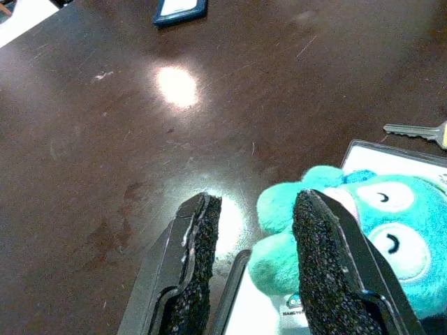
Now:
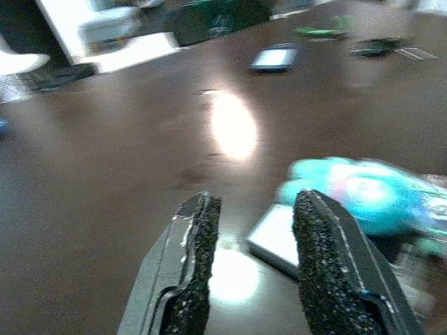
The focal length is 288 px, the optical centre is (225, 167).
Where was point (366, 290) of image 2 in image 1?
on the gripper
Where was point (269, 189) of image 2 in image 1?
hidden
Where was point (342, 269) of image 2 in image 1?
on the gripper
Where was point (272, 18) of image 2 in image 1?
out of view
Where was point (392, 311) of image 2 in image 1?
on the gripper
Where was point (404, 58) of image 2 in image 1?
out of view
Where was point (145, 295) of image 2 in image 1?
on the gripper
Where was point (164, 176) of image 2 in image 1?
[69, 234]
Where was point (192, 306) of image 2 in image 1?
on the gripper
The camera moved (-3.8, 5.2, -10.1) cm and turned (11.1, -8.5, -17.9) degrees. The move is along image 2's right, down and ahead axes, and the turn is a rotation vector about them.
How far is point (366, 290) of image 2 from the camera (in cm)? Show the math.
Match in image 1: it moves with the camera, so can't triangulate
Depth ≈ 6.4 cm
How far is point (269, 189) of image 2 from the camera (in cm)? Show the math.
Match in image 1: hidden, so can't triangulate
Depth ≈ 28.7 cm
